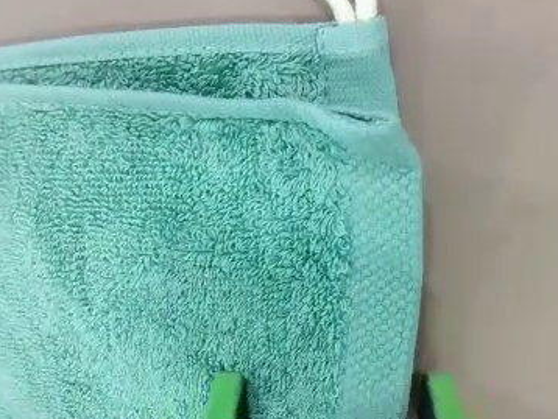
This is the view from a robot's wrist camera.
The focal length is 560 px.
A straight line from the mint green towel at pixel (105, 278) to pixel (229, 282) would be 0.036 m long.
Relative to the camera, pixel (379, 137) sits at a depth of 0.125 m.
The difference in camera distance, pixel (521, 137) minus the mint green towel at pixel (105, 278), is -0.020 m.
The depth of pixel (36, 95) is 0.143 m.
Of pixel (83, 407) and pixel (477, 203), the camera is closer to pixel (477, 203).
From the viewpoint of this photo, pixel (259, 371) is 0.144 m away.
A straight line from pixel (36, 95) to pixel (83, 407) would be 0.093 m long.
